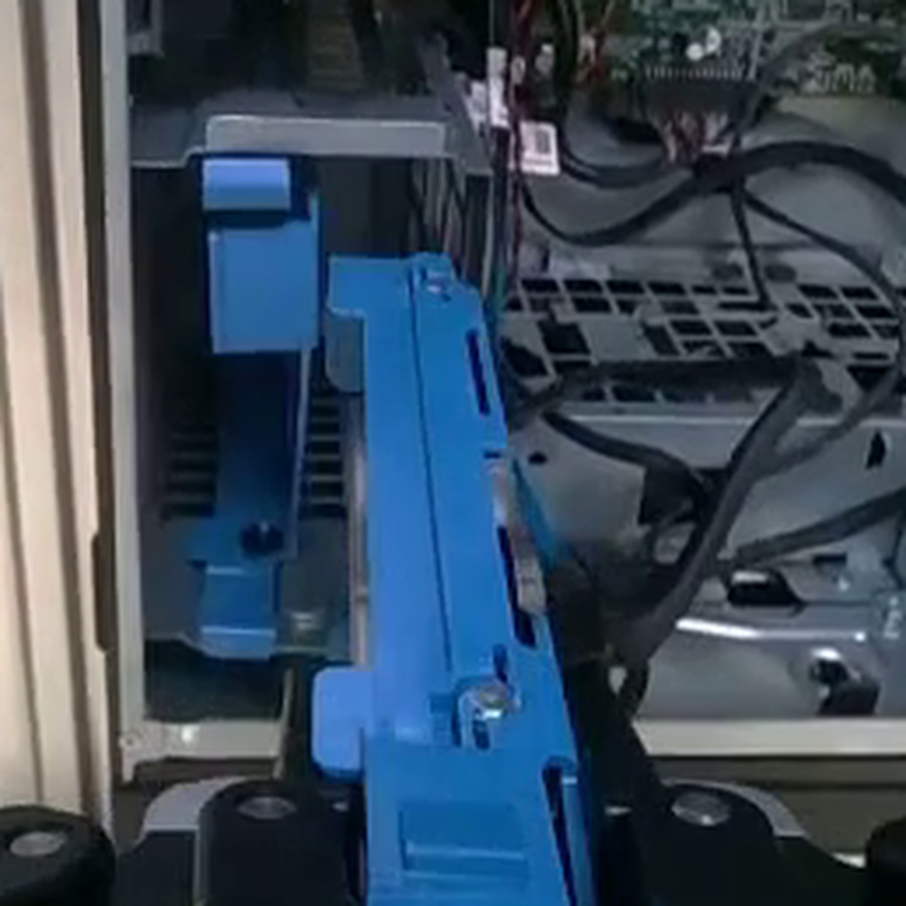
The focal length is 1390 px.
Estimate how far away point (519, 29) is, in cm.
34.5
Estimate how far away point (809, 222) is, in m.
0.43
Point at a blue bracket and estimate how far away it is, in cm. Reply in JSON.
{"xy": [446, 715], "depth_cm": 13.8}
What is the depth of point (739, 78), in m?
0.40
